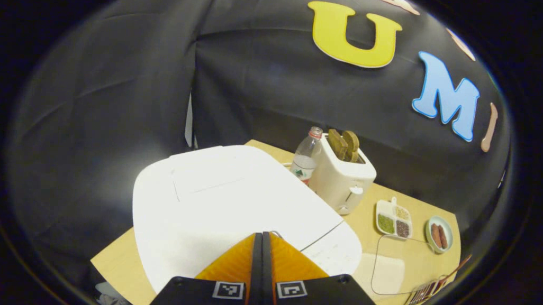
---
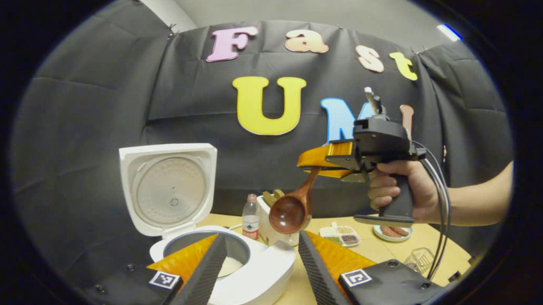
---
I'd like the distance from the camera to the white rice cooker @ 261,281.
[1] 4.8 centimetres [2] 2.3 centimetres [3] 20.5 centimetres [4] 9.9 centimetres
[3] 20.5 centimetres
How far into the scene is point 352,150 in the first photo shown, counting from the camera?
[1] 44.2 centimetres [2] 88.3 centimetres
[1] 44.2 centimetres
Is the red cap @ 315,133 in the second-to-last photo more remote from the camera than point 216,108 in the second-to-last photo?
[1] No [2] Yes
[1] No
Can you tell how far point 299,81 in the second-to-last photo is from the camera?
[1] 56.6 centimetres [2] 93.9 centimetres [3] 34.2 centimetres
[1] 56.6 centimetres
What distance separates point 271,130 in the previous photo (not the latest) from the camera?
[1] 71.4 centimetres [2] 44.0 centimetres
[1] 71.4 centimetres
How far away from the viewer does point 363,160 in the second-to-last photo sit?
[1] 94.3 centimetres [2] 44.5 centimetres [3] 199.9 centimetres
[2] 44.5 centimetres
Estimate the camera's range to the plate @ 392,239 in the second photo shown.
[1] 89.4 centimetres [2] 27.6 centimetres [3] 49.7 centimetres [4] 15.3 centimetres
[3] 49.7 centimetres
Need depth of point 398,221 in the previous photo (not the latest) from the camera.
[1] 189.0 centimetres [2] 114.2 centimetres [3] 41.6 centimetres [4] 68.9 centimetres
[3] 41.6 centimetres
